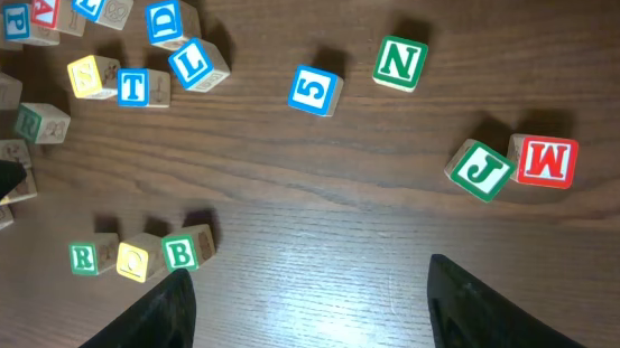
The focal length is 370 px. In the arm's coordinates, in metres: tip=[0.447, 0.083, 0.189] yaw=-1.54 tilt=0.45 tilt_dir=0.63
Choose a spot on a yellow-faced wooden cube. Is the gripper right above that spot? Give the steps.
Yellow-faced wooden cube: at (91, 71)
Going straight down, the gripper lands at: (368, 189)
Gap right in the image ≈ -0.230 m
Gap up in the image ≈ 0.095 m
Image right, in the arm's axes = (cos(yaw), sin(yaw)) = (cos(-1.54), sin(-1.54)) = (0.031, -1.000)
Image up, in the arm's axes = (-sin(yaw), cos(yaw)) = (1.000, 0.031)
Move = gap right × image right + gap up × image up = -0.230 × (0.031, -1.000) + 0.095 × (1.000, 0.031) = (0.088, 0.233) m
Target = tip + move = (0.447, 0.083) + (0.088, 0.233) = (0.535, 0.316) m
Distance to move = √(0.088² + 0.233²) = 0.249 m
Lined up (within 0.02 m)? 0.249 ≥ 0.02, so no
